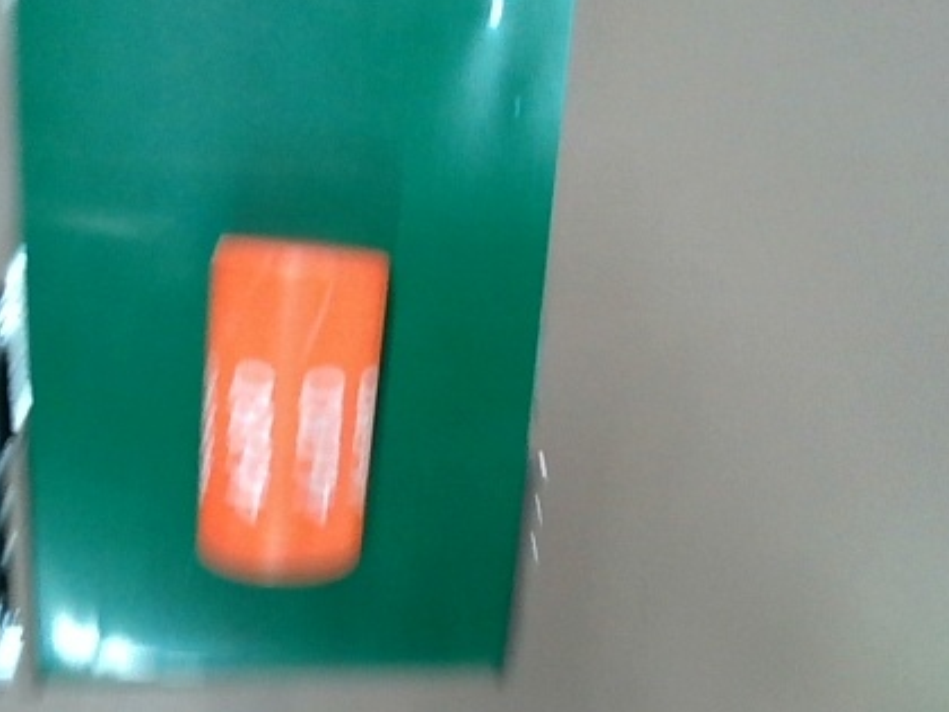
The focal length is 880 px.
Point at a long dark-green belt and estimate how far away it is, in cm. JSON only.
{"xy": [301, 87], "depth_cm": 23.7}
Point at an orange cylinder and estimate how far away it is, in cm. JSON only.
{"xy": [297, 405], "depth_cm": 24.1}
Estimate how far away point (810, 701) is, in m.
0.404
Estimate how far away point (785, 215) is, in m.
0.340
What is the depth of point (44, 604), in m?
0.268
